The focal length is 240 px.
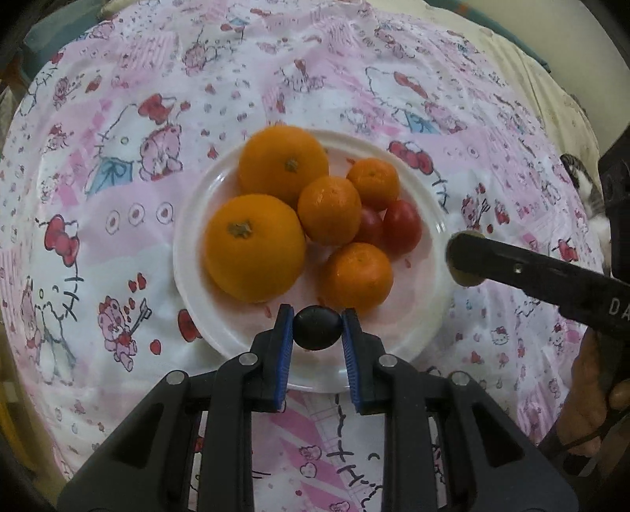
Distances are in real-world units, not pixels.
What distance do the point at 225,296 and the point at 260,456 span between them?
0.112m

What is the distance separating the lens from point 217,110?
0.184m

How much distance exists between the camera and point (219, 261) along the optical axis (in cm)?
12.0

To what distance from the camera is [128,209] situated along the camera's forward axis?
141 mm

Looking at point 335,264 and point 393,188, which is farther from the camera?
point 393,188

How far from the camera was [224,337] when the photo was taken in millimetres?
121

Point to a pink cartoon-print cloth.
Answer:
(118,118)

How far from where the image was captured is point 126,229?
0.449ft

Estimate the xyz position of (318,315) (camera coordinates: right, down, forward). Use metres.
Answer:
(0.001, 0.030, 0.113)

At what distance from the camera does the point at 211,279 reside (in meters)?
0.140

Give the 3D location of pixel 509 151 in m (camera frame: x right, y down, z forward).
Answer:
(0.286, -0.150, 0.251)

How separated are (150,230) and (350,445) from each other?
8.05 inches

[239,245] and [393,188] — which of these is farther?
[393,188]

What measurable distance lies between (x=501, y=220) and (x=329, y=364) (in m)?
0.249

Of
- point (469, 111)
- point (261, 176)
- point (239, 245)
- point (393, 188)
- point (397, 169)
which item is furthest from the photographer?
point (469, 111)

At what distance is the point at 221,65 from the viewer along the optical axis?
0.675 feet

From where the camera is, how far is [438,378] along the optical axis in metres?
0.069

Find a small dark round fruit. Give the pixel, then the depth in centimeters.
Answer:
(317,328), 11.1 centimeters

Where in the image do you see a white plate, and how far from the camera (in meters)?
(205, 205), 0.154 meters

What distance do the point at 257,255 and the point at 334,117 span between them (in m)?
0.175
